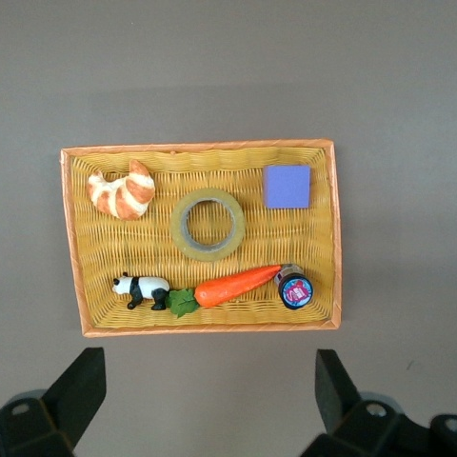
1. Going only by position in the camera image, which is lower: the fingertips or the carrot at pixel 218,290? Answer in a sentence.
In the camera image, the fingertips appear lower than the carrot at pixel 218,290.
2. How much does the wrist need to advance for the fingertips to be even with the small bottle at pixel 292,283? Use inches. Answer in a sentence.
Along the tool axis, the small bottle at pixel 292,283 sits beyond the tool tip by 14.1 inches.
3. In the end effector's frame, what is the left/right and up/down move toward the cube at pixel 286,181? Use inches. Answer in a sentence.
In the gripper's own frame, pointing the fingers straight at the cube at pixel 286,181 calls for a shift of 3.3 inches to the right and 4.1 inches up.
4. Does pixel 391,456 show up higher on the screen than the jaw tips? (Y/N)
N.
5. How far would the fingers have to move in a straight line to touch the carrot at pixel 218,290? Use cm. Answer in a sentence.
The gap between the jaw tips and the carrot at pixel 218,290 is about 41.8 centimetres.
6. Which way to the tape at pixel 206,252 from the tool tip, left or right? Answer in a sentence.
With respect to the fingers, the tape at pixel 206,252 is located on the left.
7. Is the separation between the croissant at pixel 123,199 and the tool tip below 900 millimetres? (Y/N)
Y
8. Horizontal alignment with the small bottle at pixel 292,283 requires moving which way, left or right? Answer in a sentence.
With respect to the fingers, the small bottle at pixel 292,283 is located on the right.
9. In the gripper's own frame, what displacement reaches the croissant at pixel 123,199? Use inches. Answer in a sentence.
Using the gripper's own axes, the move from the fingertips to the croissant at pixel 123,199 is 6.0 inches to the left, 3.0 inches up and 15.3 inches forward.
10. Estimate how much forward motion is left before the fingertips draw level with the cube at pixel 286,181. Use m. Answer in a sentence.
The along-axis distance from the fingertips to the cube at pixel 286,181 works out to 0.376 metres.
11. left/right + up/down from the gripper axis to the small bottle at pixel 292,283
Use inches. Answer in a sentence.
To line the gripper up with the small bottle at pixel 292,283 in its own frame, it should move 3.7 inches to the right and 1.6 inches down.
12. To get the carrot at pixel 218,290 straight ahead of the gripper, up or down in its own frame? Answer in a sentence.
To aim directly at the carrot at pixel 218,290, the end effector must shift, in its own frame, down.
